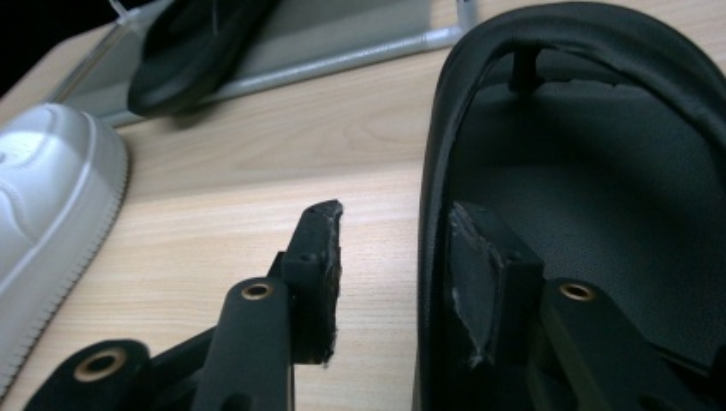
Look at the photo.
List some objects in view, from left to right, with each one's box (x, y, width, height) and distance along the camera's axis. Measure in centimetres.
1. white shoe: [0, 104, 128, 295]; 24.3 cm
2. clear plastic tray: [48, 0, 414, 127]; 30.6 cm
3. black slipper: [127, 0, 150, 116]; 29.7 cm

